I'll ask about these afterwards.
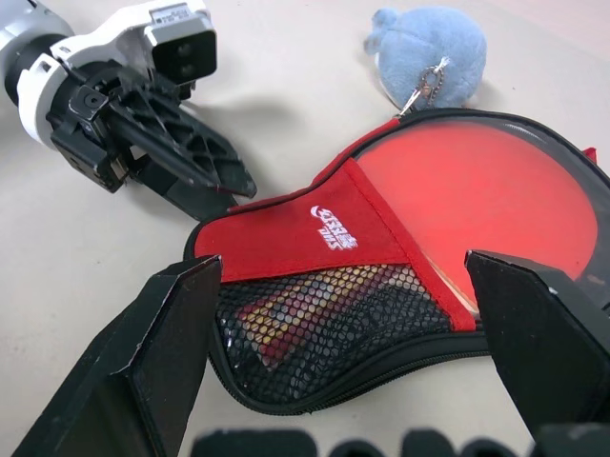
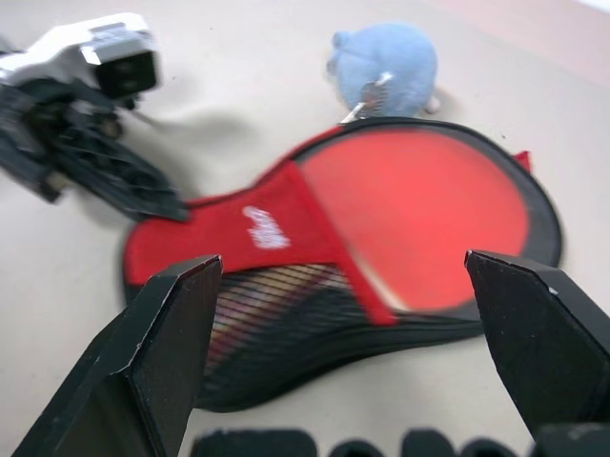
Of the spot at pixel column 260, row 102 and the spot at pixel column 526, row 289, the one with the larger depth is the spot at pixel column 260, row 102.
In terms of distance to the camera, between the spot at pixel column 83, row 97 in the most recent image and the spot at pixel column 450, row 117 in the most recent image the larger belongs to the spot at pixel column 450, row 117 in the most recent image.
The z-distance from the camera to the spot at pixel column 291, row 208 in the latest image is 21.6 cm.
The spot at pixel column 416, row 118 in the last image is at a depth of 28.1 cm.
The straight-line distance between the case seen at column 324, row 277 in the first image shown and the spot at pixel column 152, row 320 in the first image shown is 11.9 cm.
